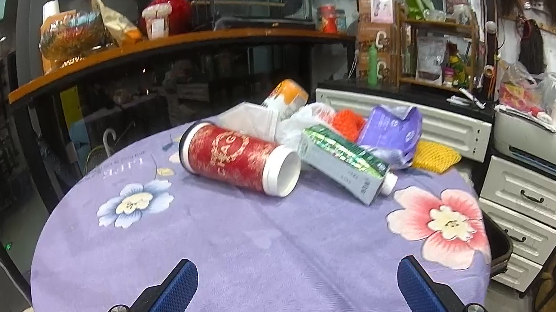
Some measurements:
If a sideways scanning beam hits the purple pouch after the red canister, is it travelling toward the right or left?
Right.
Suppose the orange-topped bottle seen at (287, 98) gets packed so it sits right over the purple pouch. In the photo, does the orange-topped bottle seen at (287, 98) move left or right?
Right.
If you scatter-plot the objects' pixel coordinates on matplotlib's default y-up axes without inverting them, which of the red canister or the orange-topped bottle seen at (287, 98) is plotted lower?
The orange-topped bottle.
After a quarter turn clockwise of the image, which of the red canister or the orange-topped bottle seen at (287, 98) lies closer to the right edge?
The orange-topped bottle.
